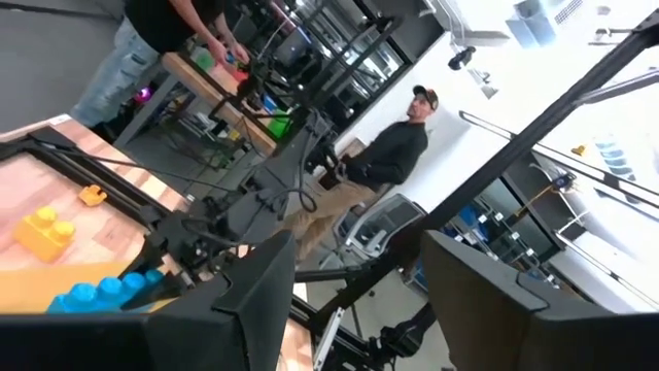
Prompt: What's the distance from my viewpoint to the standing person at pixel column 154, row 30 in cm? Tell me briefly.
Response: Maybe 166 centimeters.

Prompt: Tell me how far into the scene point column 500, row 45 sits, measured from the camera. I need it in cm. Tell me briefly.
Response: Estimated at 367 centimeters.

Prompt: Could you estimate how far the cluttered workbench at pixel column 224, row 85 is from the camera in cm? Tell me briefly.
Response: The depth is 202 centimeters.

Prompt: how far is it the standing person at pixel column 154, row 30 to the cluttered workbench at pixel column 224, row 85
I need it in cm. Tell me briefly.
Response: roughly 46 centimeters

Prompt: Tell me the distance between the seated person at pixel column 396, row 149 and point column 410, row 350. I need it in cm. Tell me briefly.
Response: The distance is about 171 centimeters.

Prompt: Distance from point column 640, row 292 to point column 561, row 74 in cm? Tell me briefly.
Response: Looks like 326 centimeters.

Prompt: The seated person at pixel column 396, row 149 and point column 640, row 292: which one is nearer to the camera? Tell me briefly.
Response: I'd say the seated person at pixel column 396, row 149.

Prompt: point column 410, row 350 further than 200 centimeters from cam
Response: No.

